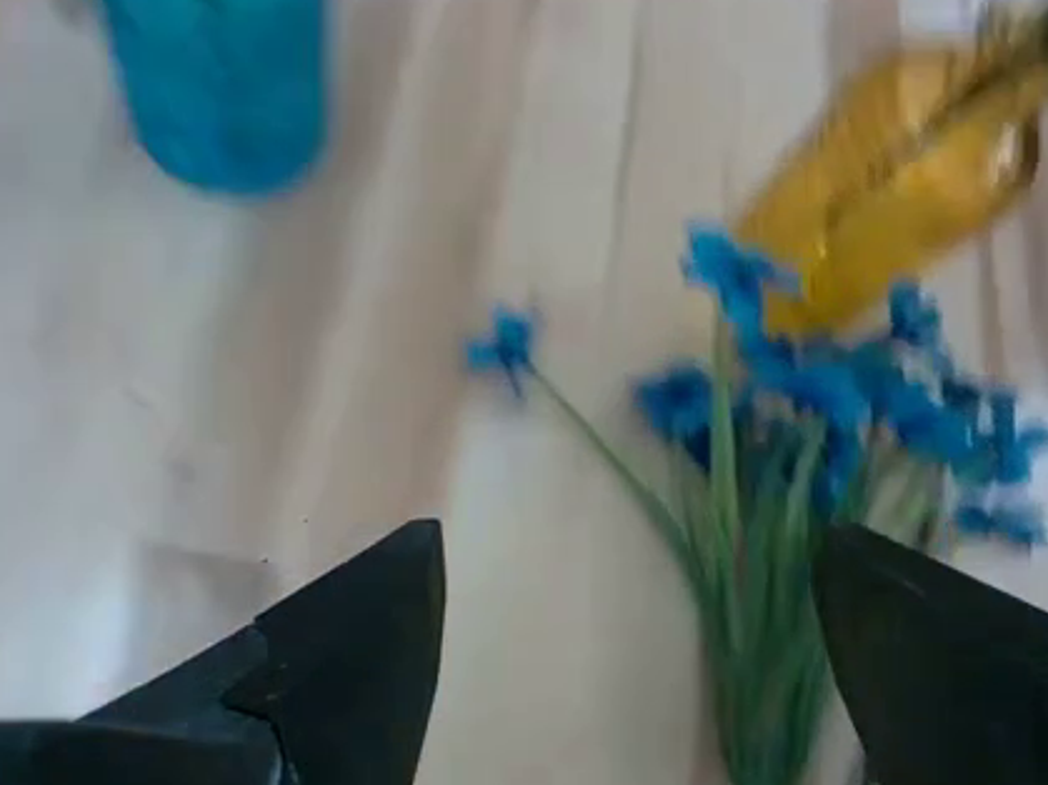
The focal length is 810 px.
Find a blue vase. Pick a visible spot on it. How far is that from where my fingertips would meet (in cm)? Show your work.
Where the fingertips would meet: at (630, 561), depth: about 11.0 cm
Blue vase: at (216, 23), depth: about 21.0 cm
Forward = object depth - fingertip depth = 21.0 - 11.0 = 10.0 cm
Right of the fingertips: about -9.9 cm
Down from the fingertips: about -12.3 cm
Straight-line distance = sqrt(forward^2 + right^2 + down^2) = sqrt(10.0^2 + (-9.9)^2 + (-12.3)^2) = 18.7 cm
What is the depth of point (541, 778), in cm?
23.6
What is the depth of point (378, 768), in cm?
7.8
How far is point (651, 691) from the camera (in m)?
0.25
